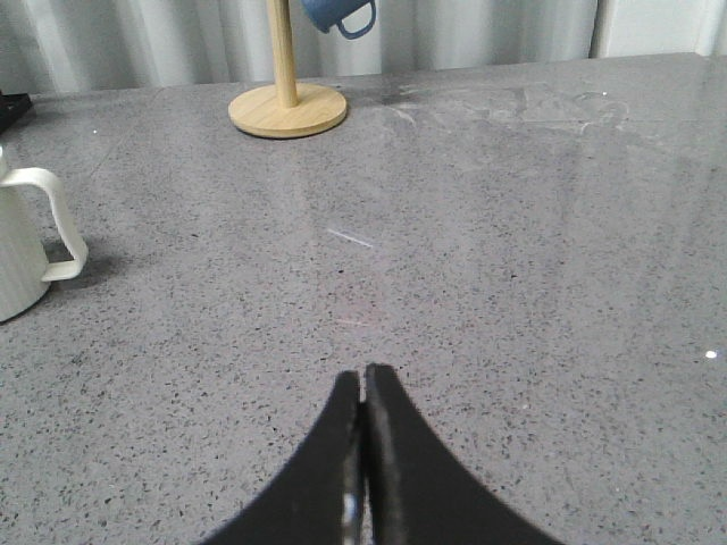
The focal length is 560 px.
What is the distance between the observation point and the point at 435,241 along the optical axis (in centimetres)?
40.4

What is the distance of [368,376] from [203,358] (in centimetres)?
23.4

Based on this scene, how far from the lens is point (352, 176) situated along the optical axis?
493 mm

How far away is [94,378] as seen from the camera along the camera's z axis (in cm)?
31.2

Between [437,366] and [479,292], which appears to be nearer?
[437,366]

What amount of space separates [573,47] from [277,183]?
18.28 inches

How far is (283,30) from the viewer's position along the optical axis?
55.3 cm

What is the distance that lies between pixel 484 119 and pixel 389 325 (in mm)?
326

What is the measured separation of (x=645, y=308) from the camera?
0.334 metres

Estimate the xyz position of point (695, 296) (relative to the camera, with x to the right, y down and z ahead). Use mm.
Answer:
(203, 23, 341)

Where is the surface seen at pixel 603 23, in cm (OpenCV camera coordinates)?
(30.4, -29.5, 70.5)

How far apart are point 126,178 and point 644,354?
1.437 ft

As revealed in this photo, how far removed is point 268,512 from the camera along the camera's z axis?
0.220 ft

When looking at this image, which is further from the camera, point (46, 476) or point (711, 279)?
point (711, 279)

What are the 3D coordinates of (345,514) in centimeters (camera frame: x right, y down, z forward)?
(-0.2, 3.0, 6.6)

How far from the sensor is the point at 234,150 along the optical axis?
54.9 centimetres

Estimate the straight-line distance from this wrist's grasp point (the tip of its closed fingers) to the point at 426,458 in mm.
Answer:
38

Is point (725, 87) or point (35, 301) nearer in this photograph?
point (35, 301)

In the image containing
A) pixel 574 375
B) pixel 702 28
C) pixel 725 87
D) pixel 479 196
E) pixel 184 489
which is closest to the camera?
pixel 184 489

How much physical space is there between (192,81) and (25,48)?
0.211 m

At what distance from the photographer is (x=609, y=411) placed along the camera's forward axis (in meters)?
0.276

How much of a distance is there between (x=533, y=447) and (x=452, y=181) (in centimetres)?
26.4

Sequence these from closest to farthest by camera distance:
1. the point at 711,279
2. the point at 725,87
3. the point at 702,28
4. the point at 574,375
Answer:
the point at 574,375 < the point at 711,279 < the point at 725,87 < the point at 702,28

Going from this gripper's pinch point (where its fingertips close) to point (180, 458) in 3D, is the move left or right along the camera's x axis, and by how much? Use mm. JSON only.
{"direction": "left", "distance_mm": 89}

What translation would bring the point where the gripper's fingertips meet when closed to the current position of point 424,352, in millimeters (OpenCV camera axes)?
(33, 20, 198)

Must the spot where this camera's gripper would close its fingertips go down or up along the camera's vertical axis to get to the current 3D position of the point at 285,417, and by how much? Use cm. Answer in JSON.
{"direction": "down", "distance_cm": 4.8}

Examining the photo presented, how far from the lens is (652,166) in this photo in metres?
0.478
